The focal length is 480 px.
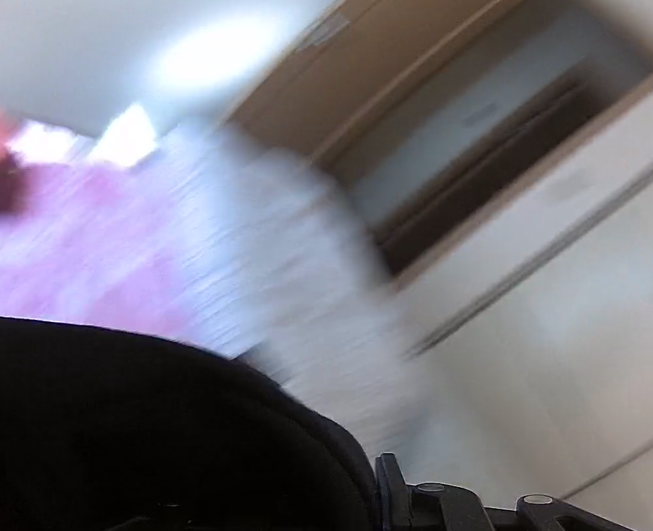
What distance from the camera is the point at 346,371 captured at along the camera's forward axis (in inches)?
36.96

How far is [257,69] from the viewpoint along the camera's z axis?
2.229 m

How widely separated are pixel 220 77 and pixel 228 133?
0.282 meters

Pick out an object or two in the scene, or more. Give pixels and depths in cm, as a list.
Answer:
- pale striped fabric [289,256]: 110.3 cm

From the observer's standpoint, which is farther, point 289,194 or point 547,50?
point 547,50

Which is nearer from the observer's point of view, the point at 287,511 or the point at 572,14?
the point at 287,511

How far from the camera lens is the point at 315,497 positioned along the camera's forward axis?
3.20 inches

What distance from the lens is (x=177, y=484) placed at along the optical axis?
0.083 m

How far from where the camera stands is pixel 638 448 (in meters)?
1.554

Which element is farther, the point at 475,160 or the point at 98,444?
the point at 475,160

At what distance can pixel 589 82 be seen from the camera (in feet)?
7.225

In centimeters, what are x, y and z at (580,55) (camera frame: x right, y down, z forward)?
(135.5, -121.6, 223.2)

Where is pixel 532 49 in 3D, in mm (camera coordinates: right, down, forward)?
(1123, -1262, 2370)

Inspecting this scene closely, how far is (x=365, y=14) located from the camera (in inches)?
81.06

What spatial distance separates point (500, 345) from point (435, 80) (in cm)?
161.4

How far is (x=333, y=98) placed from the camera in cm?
243.1

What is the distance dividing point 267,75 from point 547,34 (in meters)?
1.577

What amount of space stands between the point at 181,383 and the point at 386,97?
273.9 cm
